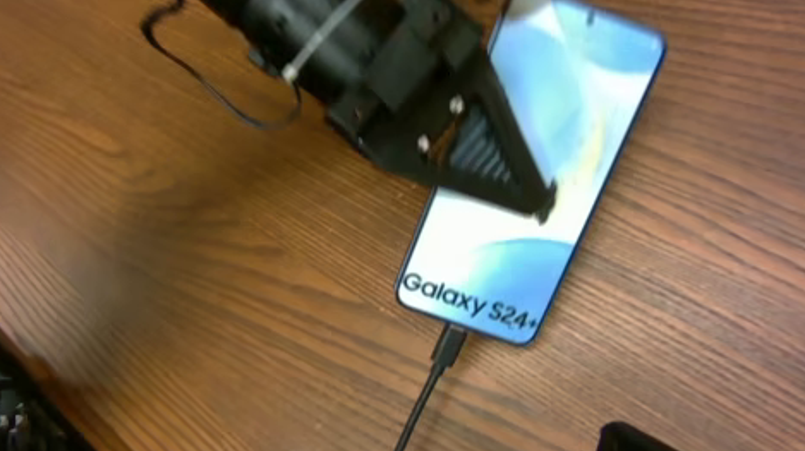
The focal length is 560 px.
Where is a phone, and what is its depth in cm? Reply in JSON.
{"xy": [577, 59], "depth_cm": 26.0}
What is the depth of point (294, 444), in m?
0.354
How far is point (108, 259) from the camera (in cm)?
45.4
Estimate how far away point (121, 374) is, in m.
0.424
